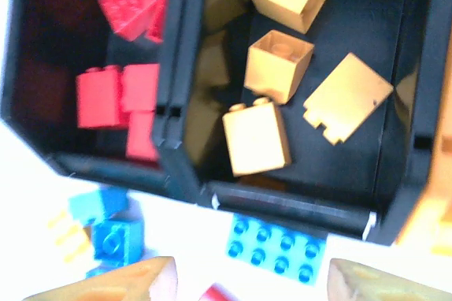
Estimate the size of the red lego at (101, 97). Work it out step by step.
True span ≈ 4.2 cm
Edges: (101, 69), (103, 127)
Span in pixels = √((103 − 101)² + (127 − 69)²) = 58 px
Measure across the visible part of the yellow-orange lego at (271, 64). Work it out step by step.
True span ≈ 3.8 cm
Edges: (248, 56), (302, 76)
Span in pixels = √((302 − 248)² + (76 − 56)²) = 58 px
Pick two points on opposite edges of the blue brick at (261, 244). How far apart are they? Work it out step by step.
True span ≈ 6.2 cm
Edges: (229, 235), (320, 263)
Span in pixels = √((320 − 229)² + (263 − 235)²) = 95 px
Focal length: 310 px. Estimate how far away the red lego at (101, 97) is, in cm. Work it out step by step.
Distance = focal length × true span ÷ span in pixels = 310 × 4.2 ÷ 58 = 22.4 cm
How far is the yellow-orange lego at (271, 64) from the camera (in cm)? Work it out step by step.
Distance = focal length × true span ÷ span in pixels = 310 × 3.8 ÷ 58 = 20.3 cm
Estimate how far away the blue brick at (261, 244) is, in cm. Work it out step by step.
Distance = focal length × true span ÷ span in pixels = 310 × 6.2 ÷ 95 = 20.2 cm
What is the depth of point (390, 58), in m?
0.195
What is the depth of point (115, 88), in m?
0.218
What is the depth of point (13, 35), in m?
0.187
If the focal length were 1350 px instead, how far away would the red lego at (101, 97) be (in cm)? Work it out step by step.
Distance = focal length × true span ÷ span in pixels = 1350 × 4.2 ÷ 58 = 97.8 cm
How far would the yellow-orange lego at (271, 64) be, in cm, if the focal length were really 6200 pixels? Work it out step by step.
Distance = focal length × true span ÷ span in pixels = 6200 × 3.8 ÷ 58 = 406.2 cm
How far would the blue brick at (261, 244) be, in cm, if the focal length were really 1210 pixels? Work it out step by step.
Distance = focal length × true span ÷ span in pixels = 1210 × 6.2 ÷ 95 = 79.0 cm
